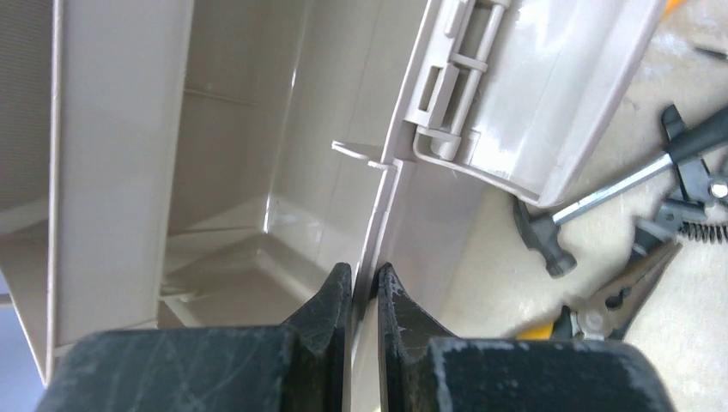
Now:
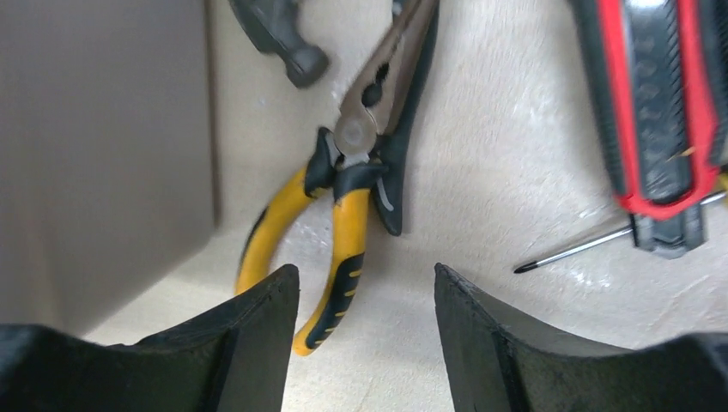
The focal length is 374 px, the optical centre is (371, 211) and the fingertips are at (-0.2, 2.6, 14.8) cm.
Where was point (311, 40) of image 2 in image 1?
[566, 248]
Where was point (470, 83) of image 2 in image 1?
[684, 299]
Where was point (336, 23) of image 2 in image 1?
[584, 238]
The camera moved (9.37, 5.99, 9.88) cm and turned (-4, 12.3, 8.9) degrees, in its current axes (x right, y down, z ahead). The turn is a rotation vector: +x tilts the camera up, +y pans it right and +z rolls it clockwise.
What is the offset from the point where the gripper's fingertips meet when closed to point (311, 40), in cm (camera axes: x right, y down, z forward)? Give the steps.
Match in image 1: (566, 248)
Lens distortion: small
Without the rotation = (566, 248) rotated by (4, -12.3, -8.9) degrees = (474, 198)
Parallax in x = 474 − 311 = 163 px
Pixels from centre = 474 − 371 = 103 px
Depth = (focal length × move right − pixels from centre × move ahead) ÷ parallax = (374 × 9.37 − 103 × 9.88) ÷ 163 = (3504.38 − 1017.64) ÷ 163 = 2486.74 ÷ 163 = 15.3 cm
Right of the camera = (x − centre x) × depth ÷ focal length = (311 − 371) × 15.3 ÷ 374 = -2.5 cm
Down from the camera = (y − centre y) × depth ÷ focal length = (40 − 211) × 15.3 ÷ 374 = -7.0 cm
Offset = (right, down, depth) − fingertips = (-2.5, -7.0, 15.3) − (-0.2, 2.6, 14.8) = (-2.3, -9.6, 0.5) cm
Between the fingers? no
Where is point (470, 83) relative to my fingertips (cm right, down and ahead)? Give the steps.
Match in image 1: (684, 299)
Lens distortion: small
Without the rotation = (684, 299) rotated by (4, -12.3, -8.9) degrees = (571, 225)
Parallax in y = 225 − 83 = 142 px
Pixels from centre = 225 − 211 = 14 px
Depth = (focal length × move down − pixels from centre × move ahead) ÷ parallax = (374 × 5.99 − 14 × 9.88) ÷ 142 = (2240.26 − 138.32) ÷ 142 = 2101.94 ÷ 142 = 14.8 cm
Right of the camera = (x − centre x) × depth ÷ focal length = (470 − 371) × 14.8 ÷ 374 = 3.9 cm
Down from the camera = (y − centre y) × depth ÷ focal length = (83 − 211) × 14.8 ÷ 374 = -5.1 cm
Offset = (right, down, depth) − fingertips = (3.9, -5.1, 14.8) − (-0.2, 2.6, 14.8) = (4.1, -7.7, 0.0) cm
Between the fingers? no
